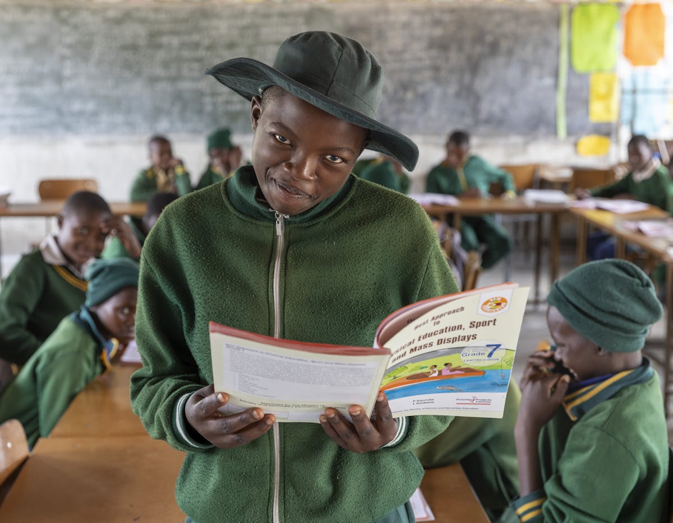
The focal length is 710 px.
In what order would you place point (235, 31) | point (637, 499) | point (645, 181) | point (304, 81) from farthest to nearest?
point (235, 31) > point (645, 181) > point (637, 499) > point (304, 81)

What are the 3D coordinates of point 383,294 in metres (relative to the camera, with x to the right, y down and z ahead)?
(0.06, 0.04, 0.87)

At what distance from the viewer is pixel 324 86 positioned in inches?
31.4

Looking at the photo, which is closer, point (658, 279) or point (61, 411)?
point (61, 411)

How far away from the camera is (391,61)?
6.85 meters

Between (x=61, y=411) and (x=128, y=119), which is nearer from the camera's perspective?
(x=61, y=411)

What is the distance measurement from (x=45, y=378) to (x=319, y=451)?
138 centimetres

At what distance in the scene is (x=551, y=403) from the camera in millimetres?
1658

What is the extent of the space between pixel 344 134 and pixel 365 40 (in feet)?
20.8

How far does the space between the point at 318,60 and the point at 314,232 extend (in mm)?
206

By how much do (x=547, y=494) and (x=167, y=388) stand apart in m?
0.95

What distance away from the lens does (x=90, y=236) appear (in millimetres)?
2928

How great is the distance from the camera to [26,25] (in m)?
6.57

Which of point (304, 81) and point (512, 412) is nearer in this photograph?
point (304, 81)

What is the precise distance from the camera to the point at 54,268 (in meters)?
2.84

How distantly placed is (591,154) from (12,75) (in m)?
5.58

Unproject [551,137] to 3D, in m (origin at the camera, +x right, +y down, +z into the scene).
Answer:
(2.11, -1.22, 6.99)

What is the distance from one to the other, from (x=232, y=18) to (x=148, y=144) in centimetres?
148

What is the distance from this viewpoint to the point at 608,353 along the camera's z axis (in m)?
1.57

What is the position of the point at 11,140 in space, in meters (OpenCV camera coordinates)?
(-3.07, -1.15, 6.73)

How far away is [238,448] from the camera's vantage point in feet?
2.89

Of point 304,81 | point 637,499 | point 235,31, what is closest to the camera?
point 304,81

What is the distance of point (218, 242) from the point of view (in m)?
0.88
